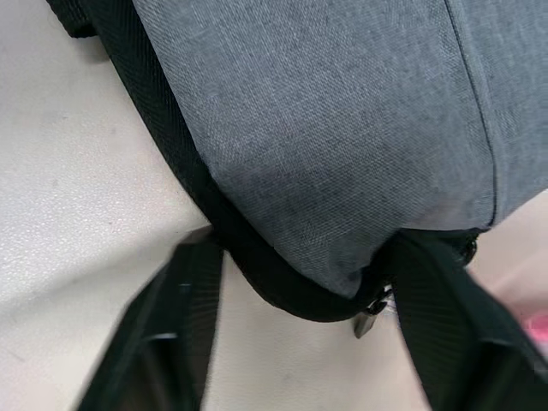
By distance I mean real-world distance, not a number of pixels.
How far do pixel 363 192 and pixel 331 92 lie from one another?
0.082 ft

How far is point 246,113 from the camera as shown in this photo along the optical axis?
0.079m

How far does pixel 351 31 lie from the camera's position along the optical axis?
3.21 inches

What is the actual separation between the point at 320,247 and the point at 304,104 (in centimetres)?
3.6

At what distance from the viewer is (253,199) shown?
3.23 inches

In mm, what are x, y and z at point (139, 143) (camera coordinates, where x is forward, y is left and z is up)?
(101, 41, 18)

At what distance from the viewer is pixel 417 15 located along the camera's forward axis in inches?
3.21

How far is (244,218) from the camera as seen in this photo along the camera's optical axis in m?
0.087

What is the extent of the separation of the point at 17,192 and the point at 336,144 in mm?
89

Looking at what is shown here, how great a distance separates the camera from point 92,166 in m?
0.099

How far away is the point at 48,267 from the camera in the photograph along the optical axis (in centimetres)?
9.7

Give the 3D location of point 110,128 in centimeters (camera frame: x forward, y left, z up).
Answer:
(10.0, 4.9, 2.2)

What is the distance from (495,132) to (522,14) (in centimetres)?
3.4

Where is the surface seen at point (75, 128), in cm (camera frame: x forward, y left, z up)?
(9.8, 5.9, 2.2)

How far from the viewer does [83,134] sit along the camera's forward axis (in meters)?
0.098

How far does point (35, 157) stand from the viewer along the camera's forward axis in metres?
0.095

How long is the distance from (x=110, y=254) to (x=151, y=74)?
55 mm

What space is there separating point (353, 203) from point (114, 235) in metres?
0.071
